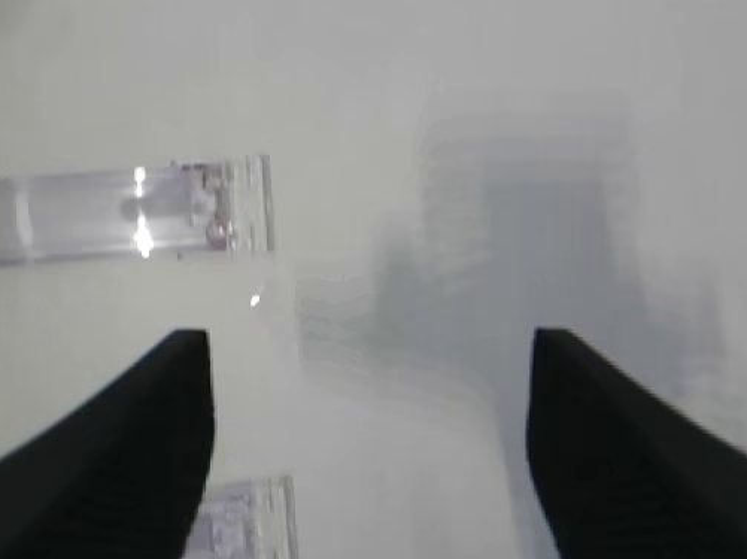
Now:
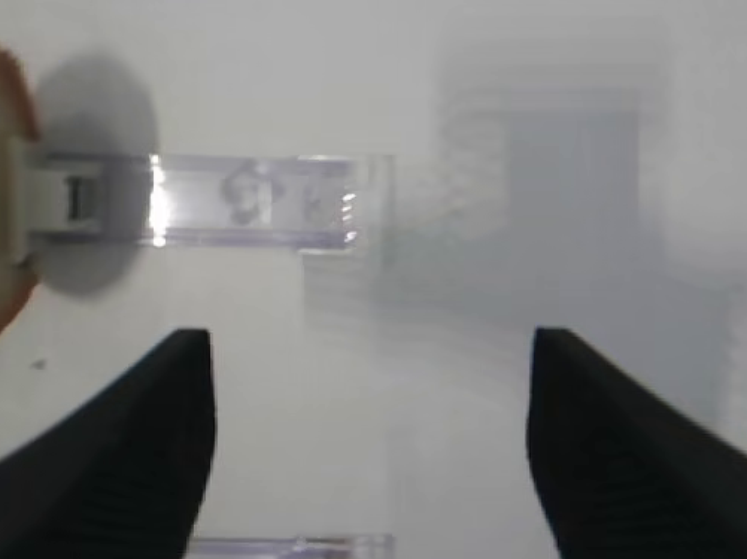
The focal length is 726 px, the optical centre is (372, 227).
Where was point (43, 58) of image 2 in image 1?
out of view
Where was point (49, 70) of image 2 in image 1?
out of view
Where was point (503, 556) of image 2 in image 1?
[392, 162]
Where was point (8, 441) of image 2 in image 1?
out of view
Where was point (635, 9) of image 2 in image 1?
out of view
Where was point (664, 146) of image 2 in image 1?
out of view
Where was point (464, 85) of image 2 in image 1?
out of view
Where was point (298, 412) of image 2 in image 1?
[183, 35]
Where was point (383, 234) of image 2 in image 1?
out of view
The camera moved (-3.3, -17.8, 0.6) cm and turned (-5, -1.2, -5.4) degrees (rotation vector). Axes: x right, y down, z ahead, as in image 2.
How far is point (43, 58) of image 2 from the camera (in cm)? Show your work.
Match in image 1: out of view, so can't triangulate
Depth ≈ 26.5 cm
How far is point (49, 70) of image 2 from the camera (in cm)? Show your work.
Match in image 1: out of view, so can't triangulate
Depth ≈ 26.6 cm
